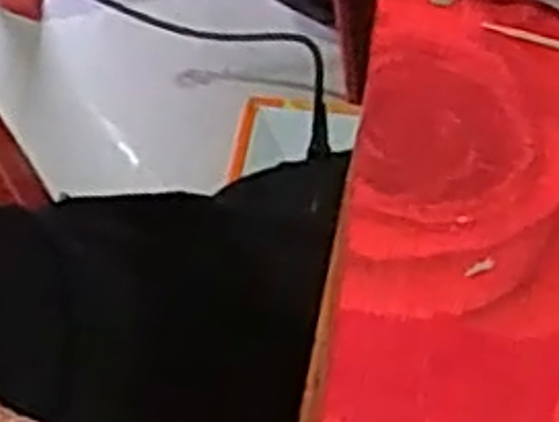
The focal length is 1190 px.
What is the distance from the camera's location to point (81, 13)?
95.6 centimetres

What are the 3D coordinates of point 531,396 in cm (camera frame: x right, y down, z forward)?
(5.6, 4.1, 26.3)

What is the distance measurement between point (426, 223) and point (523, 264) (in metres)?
0.025

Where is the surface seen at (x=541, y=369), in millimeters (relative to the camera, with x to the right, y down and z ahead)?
(59, 36, 266)

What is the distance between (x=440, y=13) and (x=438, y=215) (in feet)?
0.211

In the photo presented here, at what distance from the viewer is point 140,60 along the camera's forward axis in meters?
0.945

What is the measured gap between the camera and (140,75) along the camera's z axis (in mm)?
949

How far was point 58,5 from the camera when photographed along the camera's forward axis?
3.194 feet

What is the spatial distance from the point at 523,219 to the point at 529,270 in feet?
0.044

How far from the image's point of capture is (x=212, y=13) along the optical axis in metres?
0.975

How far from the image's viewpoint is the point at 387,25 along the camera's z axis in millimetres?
313

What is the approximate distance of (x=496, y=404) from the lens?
10.34 inches

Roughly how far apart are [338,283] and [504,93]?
0.069m

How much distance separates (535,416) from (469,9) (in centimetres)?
11.7

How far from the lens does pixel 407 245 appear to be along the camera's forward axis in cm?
28.3

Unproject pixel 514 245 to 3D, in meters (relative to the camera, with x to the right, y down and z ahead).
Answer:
(0.056, 0.008, 0.280)

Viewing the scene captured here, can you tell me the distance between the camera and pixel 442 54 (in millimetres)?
311

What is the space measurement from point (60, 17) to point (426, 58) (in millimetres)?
693
